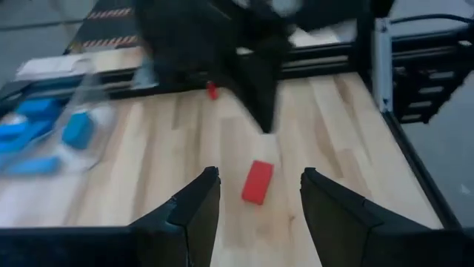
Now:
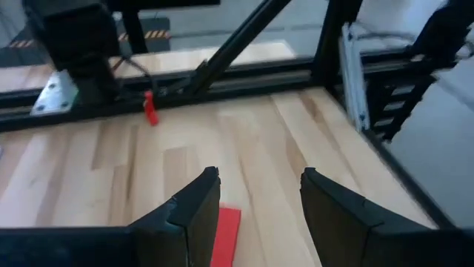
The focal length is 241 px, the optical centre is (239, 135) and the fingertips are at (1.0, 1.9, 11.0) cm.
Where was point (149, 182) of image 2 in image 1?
[211, 142]
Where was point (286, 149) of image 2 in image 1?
[314, 126]
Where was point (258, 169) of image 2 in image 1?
[290, 140]
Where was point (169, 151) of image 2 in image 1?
[225, 122]
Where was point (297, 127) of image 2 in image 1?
[326, 108]
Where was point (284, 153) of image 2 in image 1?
[313, 129]
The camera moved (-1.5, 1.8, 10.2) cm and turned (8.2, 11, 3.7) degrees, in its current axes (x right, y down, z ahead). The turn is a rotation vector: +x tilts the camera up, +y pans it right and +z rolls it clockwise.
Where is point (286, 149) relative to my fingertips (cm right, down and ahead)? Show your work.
Match in image 1: (314, 126)
Lens distortion: small
With the camera's turn undone = (314, 126) rotated by (-8.2, -11, -3.7) degrees = (266, 157)
Shift in x = 266 - 286 = -20 px
Pixels from centre = 266 - 239 = 27 px
Depth = (focal length * move right - pixels from centre * move ahead) / shift = (241 * (-1.5) - 27 * 10.2) / (-20) = (-361.5 - 275.4) / (-20) = -636.9 / (-20) = 31.8 cm
Right of the camera = (x - centre x) * depth / focal length = (286 - 239) * 31.8 / 241 = 6.2 cm
Down from the camera = (y - centre y) * depth / focal length = (149 - 135) * 31.8 / 241 = 1.8 cm
From the fingertips = (right, down, depth) - fingertips = (6.2, 1.8, 31.8) - (1.0, 1.9, 11.0) = (5.2, -0.1, 20.8) cm
Would the fingertips close on that exact spot? no
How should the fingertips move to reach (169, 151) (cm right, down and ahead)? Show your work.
Match in image 1: (225, 122)
Lens distortion: small
With the camera's turn undone = (225, 122) rotated by (-8.2, -11, -3.7) degrees = (178, 159)
Shift in x = 178 - 169 = 9 px, too small to triangulate
Depth by eye: about 31.4 cm
Right of the camera = (x - centre x) * depth / focal length = (169 - 239) * 31.4 / 241 = -9.1 cm
Down from the camera = (y - centre y) * depth / focal length = (151 - 135) * 31.4 / 241 = 2.1 cm
From the fingertips = (right, down, depth) - fingertips = (-9.1, 2.1, 31.4) - (1.0, 1.9, 11.0) = (-10.1, 0.2, 20.4) cm
Would the fingertips close on that exact spot? no
